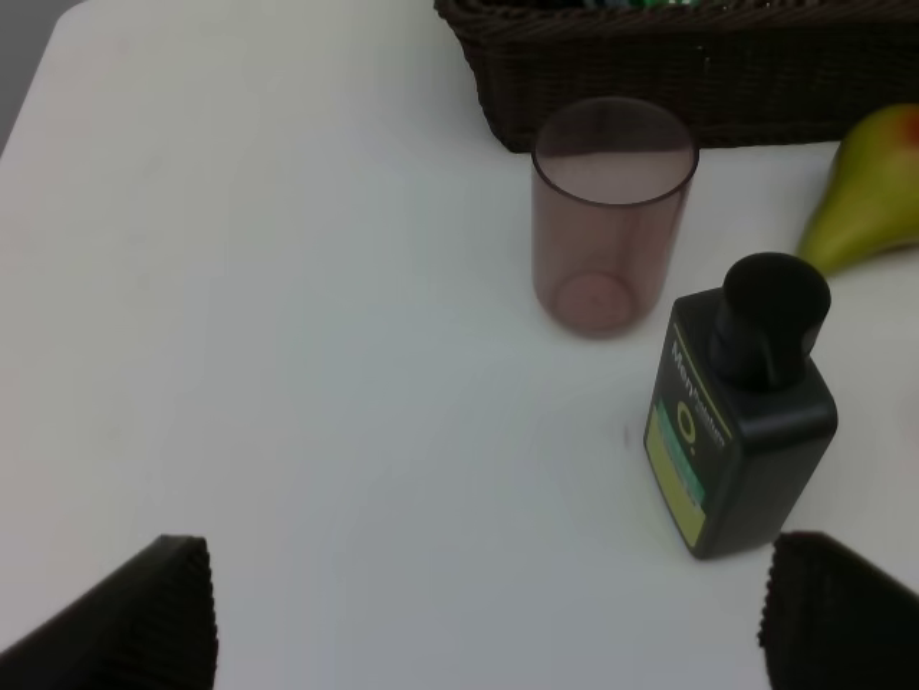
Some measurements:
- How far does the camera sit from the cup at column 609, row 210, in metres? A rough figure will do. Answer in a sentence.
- From the viewpoint of this photo, the cup at column 609, row 210 is 0.33 m away.
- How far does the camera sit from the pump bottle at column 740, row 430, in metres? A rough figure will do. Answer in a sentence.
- From the viewpoint of this photo, the pump bottle at column 740, row 430 is 0.27 m away.
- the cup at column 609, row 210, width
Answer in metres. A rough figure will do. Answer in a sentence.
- From the image, the width of the cup at column 609, row 210 is estimated at 0.06 m.
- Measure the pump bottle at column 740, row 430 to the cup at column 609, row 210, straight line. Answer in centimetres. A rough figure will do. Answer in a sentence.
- The vector from the pump bottle at column 740, row 430 to the cup at column 609, row 210 has a length of 11 cm.
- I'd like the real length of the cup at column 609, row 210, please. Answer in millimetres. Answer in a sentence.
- Physically, the cup at column 609, row 210 is about 106 mm in length.
